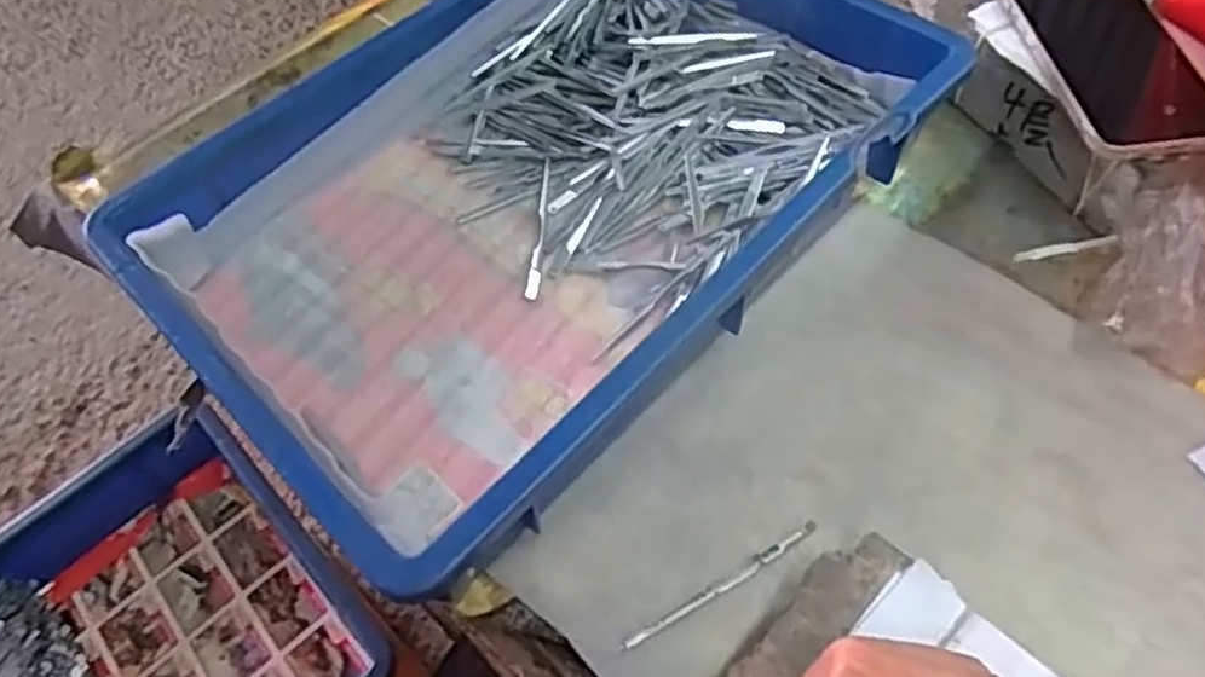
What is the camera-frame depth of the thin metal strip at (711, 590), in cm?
38.7
